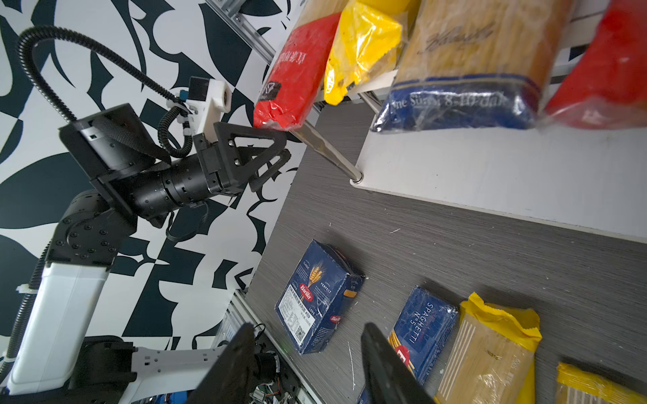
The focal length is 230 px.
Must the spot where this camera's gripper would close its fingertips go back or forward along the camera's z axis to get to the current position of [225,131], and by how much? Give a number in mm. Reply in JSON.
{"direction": "forward", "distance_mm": 152}

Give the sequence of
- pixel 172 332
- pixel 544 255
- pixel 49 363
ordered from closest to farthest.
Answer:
pixel 49 363, pixel 544 255, pixel 172 332

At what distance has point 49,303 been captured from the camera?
25.2 centimetres

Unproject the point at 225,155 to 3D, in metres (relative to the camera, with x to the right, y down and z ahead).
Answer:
(-0.094, -0.049, 0.246)

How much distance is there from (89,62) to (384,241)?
752mm

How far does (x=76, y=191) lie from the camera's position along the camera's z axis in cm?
51.3

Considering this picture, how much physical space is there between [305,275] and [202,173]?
34.7 centimetres

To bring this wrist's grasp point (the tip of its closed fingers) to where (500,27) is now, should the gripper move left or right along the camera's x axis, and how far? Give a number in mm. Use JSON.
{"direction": "right", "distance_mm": 85}

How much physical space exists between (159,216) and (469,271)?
19.23 inches

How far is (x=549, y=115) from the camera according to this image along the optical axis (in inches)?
3.72

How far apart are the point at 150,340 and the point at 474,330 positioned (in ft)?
2.717

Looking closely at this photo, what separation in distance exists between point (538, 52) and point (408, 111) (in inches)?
2.08

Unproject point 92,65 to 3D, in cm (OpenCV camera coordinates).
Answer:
(-48.6, -28.6, 50.1)

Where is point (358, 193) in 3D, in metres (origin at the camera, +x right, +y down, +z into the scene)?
(0.124, -0.026, 0.615)

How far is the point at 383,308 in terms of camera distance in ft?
1.515

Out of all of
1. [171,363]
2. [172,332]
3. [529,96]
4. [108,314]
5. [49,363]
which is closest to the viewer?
[529,96]

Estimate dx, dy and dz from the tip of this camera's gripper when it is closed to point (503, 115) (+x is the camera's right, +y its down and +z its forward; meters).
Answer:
(0.082, -0.086, 0.002)

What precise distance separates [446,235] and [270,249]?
1.833 ft

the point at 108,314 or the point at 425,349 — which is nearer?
the point at 425,349

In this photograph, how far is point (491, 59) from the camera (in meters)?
0.100

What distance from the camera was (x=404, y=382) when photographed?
0.063 m

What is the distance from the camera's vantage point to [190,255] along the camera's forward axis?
702 millimetres

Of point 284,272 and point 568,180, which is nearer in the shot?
point 568,180

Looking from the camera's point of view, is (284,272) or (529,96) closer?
(529,96)

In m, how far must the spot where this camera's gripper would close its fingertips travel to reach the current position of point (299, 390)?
0.567

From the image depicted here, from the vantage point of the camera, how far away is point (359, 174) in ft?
1.719

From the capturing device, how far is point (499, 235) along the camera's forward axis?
37.6 cm
